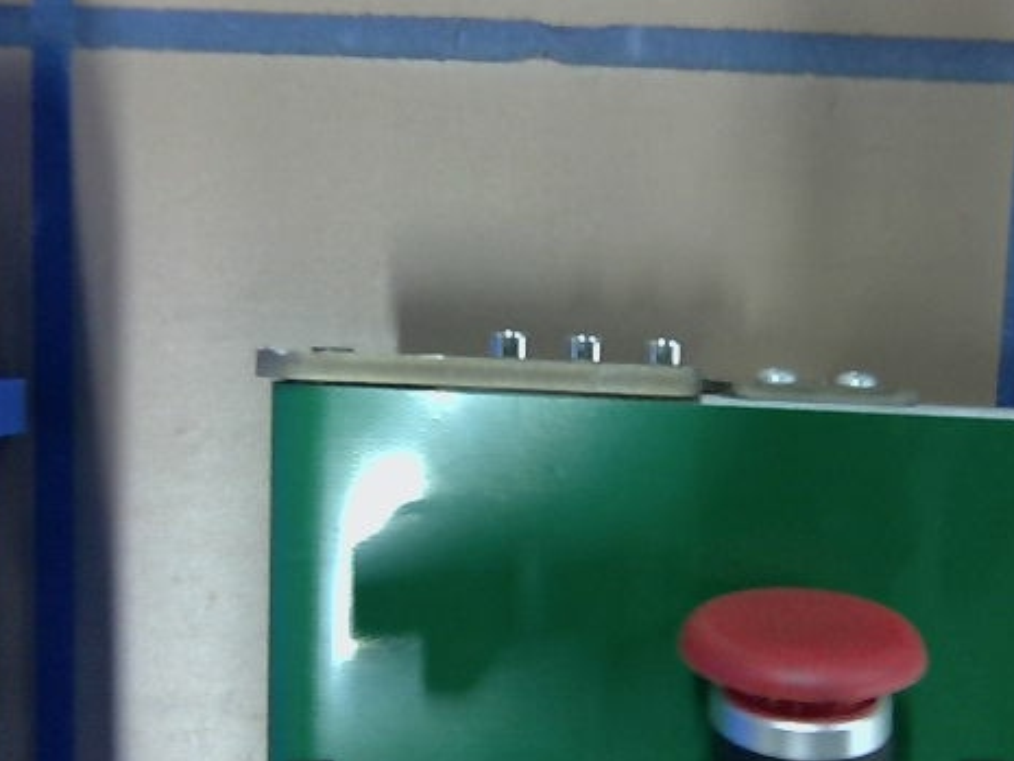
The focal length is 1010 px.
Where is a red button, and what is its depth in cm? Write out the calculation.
Pixel: (836, 650)
Endpoints: (681, 650), (925, 650)
Size in pixels = 925 − 681 = 244 px
Physical size ≈ 4.4 cm
Depth = focal length × physical size / size in pixels = 1010 × 4.4 / 244 = 18.2 cm
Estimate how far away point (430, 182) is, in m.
0.248
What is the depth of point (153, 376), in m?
0.253
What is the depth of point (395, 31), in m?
0.245
